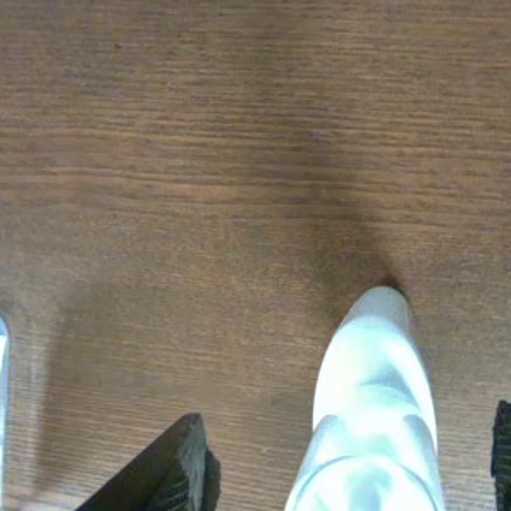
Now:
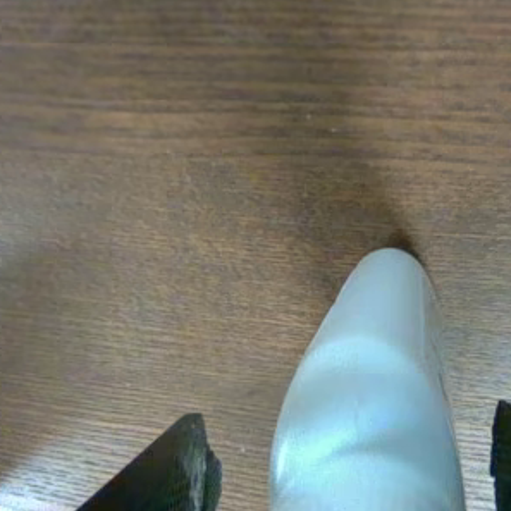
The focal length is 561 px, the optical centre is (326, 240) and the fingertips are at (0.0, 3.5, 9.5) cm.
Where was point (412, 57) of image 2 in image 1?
[399, 151]
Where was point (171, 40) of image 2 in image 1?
[224, 134]
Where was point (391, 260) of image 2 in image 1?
[384, 294]
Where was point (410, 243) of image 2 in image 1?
[397, 284]
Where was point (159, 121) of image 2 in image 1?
[212, 191]
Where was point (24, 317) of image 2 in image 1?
[92, 341]
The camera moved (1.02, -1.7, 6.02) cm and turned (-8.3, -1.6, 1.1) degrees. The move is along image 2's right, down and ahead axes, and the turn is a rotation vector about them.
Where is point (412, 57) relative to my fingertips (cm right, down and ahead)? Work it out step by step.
Match in image 1: (399, 151)
Lens distortion: small
With the camera's turn undone = (399, 151) rotated by (8.3, 1.6, -1.1) degrees = (415, 63)
Disparity in y = 63 − 57 = 6 px, too small to triangulate
Depth ≈ 16.6 cm
Right of the camera = (x − centre x) × depth / focal length = (412 − 326) × 16.6 / 561 = 2.5 cm
Down from the camera = (y − centre y) × depth / focal length = (57 − 240) × 16.6 / 561 = -5.4 cm
From the fingertips = (right, down, depth) − fingertips = (2.5, -5.4, 16.6) − (0.0, 3.5, 9.5) = (2.5, -8.9, 7.1) cm
Would the fingertips close on that exact spot? no
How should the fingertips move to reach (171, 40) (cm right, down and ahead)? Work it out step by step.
Match in image 1: (224, 134)
Lens distortion: small
With the camera's turn undone = (224, 134) rotated by (8.3, 1.6, -1.1) degrees = (234, 50)
Disparity in x = 234 − 171 = 63 px
Pixels from centre = 234 − 326 = -92 px
Depth = (focal length × move right − pixels from centre × move ahead) / disparity = (561 × 1.02 − (-92) × 6.02) / 63 = (572.22 − (-553.84)) / 63 = 1126.06 / 63 = 17.9 cm
Right of the camera = (x − centre x) × depth / focal length = (171 − 326) × 17.9 / 561 = -4.9 cm
Down from the camera = (y − centre y) × depth / focal length = (40 − 240) × 17.9 / 561 = -6.4 cm
From the fingertips = (right, down, depth) − fingertips = (-4.9, -6.4, 17.9) − (0.0, 3.5, 9.5) = (-4.9, -9.9, 8.4) cm
Would the fingertips close on that exact spot? no
